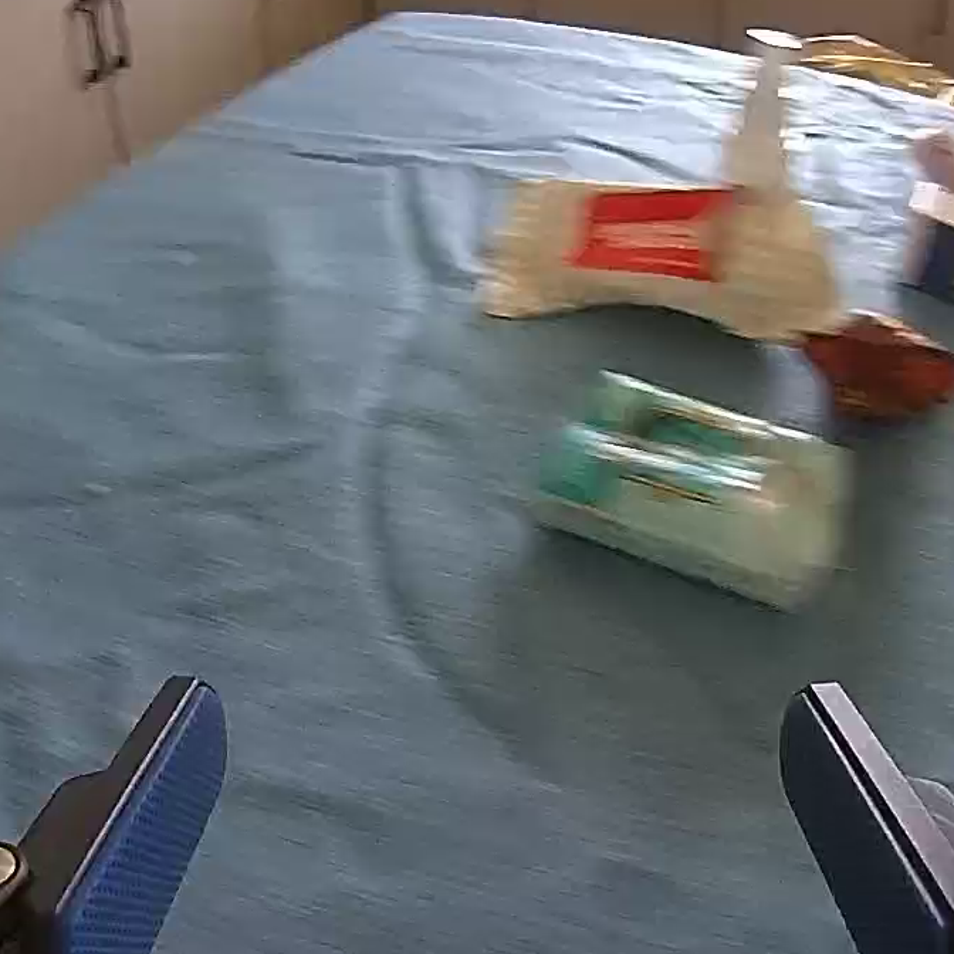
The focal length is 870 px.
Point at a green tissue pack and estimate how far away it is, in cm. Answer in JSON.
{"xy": [693, 493], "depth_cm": 22.0}
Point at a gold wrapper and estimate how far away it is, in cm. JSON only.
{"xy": [916, 74], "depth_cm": 85.8}
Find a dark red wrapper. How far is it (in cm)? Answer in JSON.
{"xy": [885, 362], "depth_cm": 25.4}
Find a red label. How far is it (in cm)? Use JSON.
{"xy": [643, 259], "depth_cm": 30.0}
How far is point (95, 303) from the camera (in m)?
0.321
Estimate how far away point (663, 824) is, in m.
0.176
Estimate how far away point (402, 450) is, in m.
0.262
